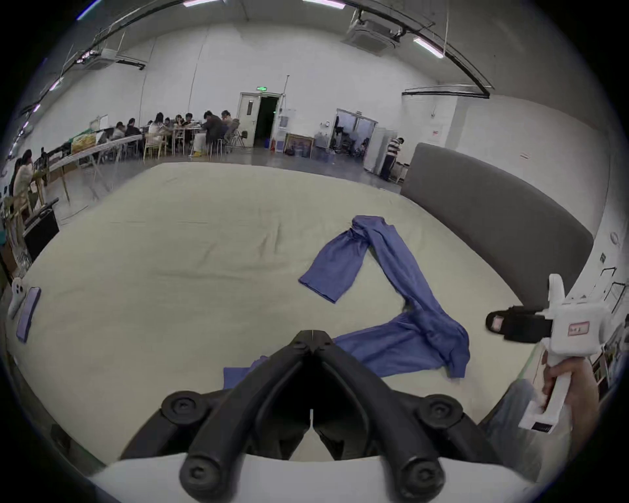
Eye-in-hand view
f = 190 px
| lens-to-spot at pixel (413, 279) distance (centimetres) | 42.1 |
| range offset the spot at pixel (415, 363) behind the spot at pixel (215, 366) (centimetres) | 5.3 |
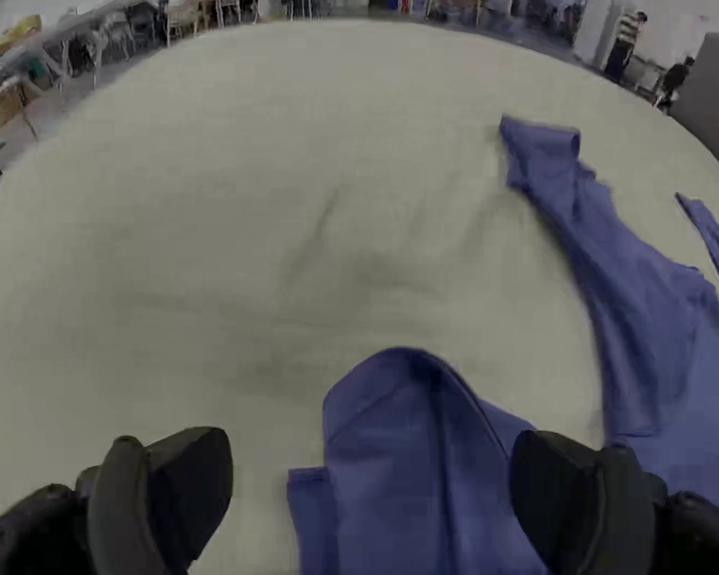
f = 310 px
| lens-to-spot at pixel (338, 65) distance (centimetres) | 64.8 |
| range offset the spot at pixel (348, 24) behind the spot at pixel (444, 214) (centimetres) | 17.1 |
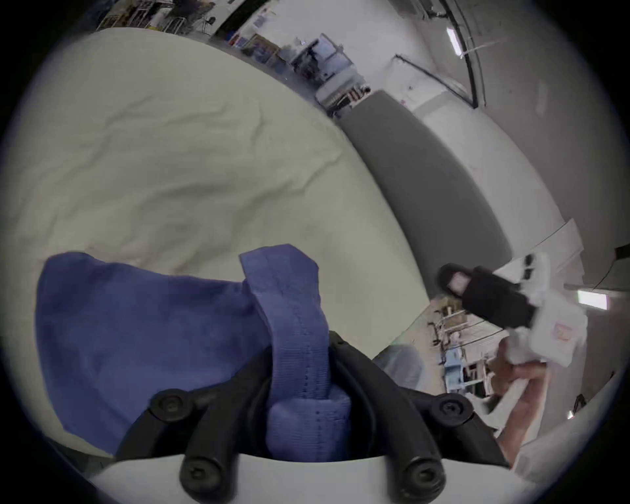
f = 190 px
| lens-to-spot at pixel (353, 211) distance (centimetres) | 53.9 |
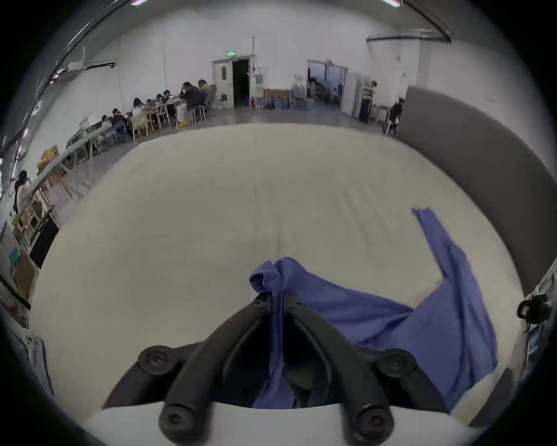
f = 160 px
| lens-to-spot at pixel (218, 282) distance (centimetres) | 21.7 |
